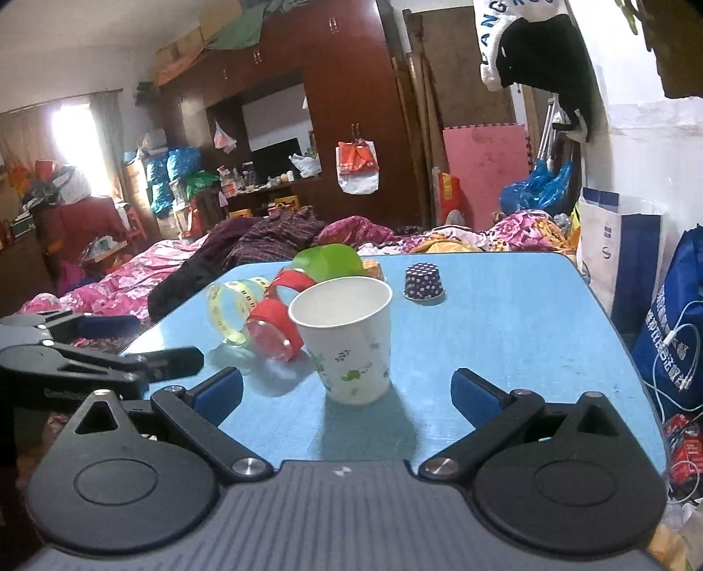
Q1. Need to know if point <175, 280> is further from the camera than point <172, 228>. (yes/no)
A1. No

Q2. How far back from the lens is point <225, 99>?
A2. 260 cm

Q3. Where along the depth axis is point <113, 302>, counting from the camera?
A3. 121 cm

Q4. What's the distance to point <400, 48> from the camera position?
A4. 214 cm

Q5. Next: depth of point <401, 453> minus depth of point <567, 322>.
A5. -8 cm

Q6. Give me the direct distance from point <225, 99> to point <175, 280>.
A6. 246 cm

